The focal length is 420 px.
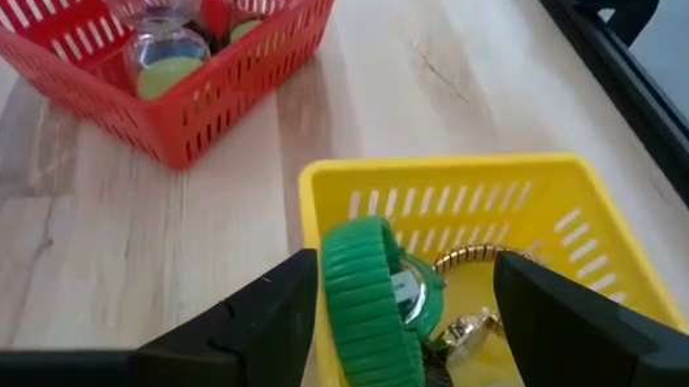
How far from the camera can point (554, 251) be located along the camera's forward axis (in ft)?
0.554

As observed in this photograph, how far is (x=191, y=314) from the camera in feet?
0.550

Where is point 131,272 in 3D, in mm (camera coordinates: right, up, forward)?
(-86, -32, 175)

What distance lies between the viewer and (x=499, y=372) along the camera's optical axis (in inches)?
6.33

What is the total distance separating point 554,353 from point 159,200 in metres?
0.174

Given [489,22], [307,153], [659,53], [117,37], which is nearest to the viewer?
[307,153]

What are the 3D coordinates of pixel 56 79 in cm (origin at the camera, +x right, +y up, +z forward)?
(-11.9, 4.7, 18.0)

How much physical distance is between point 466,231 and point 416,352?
0.075 m

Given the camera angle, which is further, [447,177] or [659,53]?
[659,53]

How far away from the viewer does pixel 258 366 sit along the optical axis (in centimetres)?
6.6

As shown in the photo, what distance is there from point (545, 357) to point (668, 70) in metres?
2.499

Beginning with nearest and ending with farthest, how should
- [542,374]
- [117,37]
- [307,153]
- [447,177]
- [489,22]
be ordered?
[542,374], [447,177], [307,153], [117,37], [489,22]

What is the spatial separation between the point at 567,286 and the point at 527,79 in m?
0.238

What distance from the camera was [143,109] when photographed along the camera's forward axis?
15.7 cm

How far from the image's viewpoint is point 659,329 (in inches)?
2.49

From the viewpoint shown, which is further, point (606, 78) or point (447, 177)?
point (606, 78)

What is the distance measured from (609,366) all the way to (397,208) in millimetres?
105

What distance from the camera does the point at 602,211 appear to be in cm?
14.8

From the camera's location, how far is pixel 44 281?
0.170 metres

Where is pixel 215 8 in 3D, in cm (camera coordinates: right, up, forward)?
(-8.0, 11.5, 26.6)

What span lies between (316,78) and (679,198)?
0.735 ft

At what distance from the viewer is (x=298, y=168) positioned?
0.216m

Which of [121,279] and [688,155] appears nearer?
[121,279]
